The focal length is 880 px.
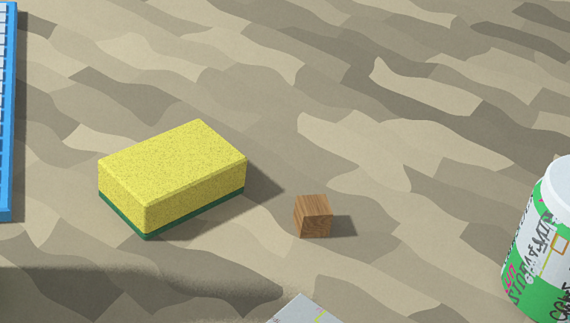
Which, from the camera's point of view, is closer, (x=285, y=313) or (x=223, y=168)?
(x=285, y=313)

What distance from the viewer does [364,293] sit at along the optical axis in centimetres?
63.8

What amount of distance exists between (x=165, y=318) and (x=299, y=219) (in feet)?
0.44

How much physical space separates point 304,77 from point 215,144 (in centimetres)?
18.3

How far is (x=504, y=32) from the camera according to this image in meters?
0.96

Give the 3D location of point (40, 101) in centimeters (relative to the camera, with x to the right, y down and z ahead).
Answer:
(-21.4, -5.2, 76.6)

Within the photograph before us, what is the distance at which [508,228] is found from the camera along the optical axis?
2.334ft

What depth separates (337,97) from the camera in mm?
826

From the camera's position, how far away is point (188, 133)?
2.288ft

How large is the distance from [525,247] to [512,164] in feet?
0.57

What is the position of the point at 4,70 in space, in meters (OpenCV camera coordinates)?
(-0.247, -0.080, 0.771)

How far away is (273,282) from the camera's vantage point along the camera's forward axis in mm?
635

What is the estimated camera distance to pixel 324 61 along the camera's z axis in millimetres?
871

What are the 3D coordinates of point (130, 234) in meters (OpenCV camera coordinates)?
(-0.115, 0.055, 0.655)

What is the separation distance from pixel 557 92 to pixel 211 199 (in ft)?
1.31

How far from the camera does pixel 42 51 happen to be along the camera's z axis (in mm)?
826

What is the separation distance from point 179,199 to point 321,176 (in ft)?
0.45

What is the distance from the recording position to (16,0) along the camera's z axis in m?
0.89

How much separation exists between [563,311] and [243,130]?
1.015 ft

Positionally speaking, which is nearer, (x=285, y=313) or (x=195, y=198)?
(x=285, y=313)
